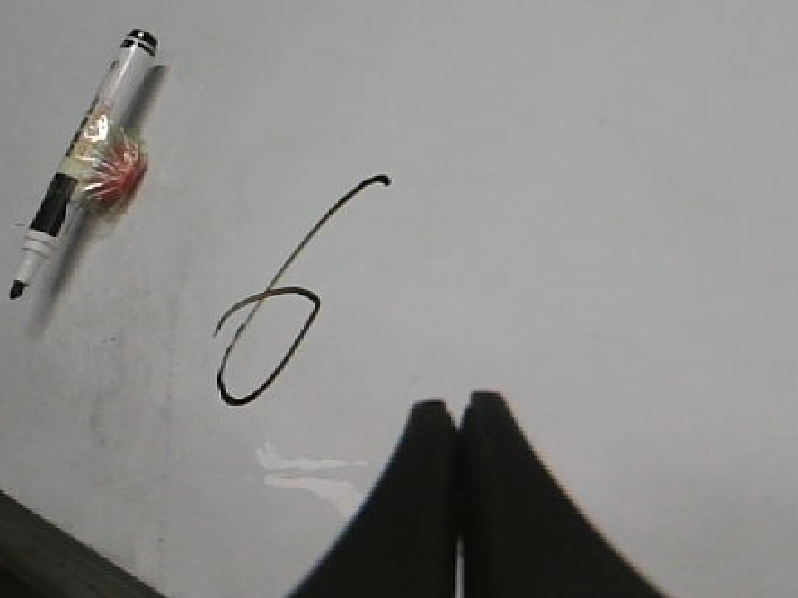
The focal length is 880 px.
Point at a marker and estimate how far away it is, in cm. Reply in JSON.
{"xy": [124, 74], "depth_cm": 42.7}
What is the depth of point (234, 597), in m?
0.300
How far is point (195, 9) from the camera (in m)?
0.474
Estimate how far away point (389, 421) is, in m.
0.300
